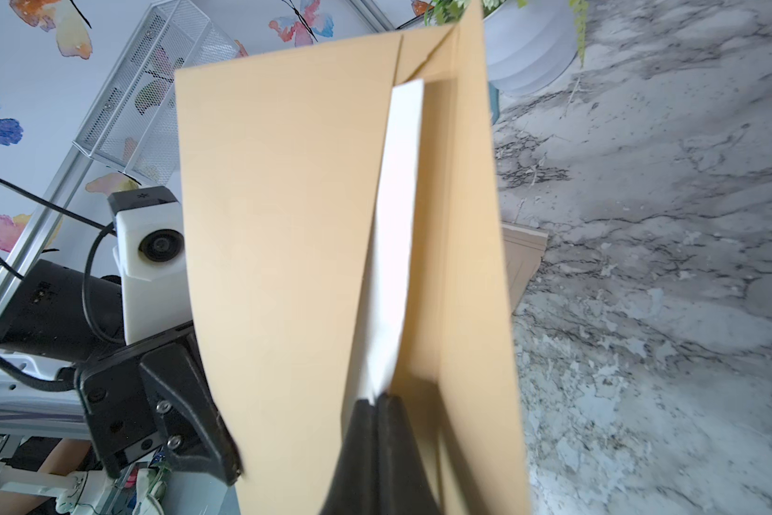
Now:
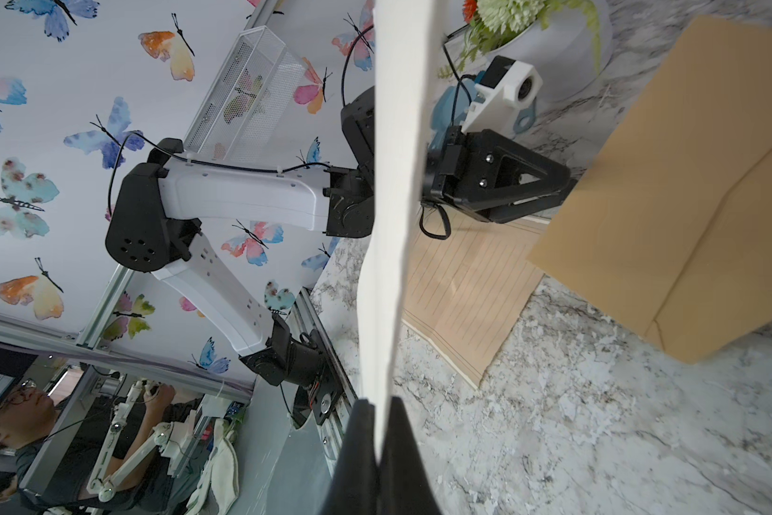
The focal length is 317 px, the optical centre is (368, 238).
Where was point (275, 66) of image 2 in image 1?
[197, 46]
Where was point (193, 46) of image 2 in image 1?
[88, 15]
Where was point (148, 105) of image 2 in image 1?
[25, 86]
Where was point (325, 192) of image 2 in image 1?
moved
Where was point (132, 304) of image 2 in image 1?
hidden
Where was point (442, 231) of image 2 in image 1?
hidden
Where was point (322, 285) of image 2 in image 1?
hidden
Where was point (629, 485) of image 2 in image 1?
out of view
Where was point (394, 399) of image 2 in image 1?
moved
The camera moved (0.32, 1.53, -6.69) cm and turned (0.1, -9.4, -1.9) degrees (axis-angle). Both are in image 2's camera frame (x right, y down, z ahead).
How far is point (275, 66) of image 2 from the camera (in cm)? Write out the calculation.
Match in image 1: (197, 46)
Lens distortion: small, but non-square pixels can throw off triangulation
Estimated depth ≈ 59.5 cm
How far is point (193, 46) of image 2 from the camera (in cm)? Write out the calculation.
Match in image 1: (88, 15)
Lens distortion: small, but non-square pixels can throw off triangulation
Estimated depth ≈ 69.0 cm
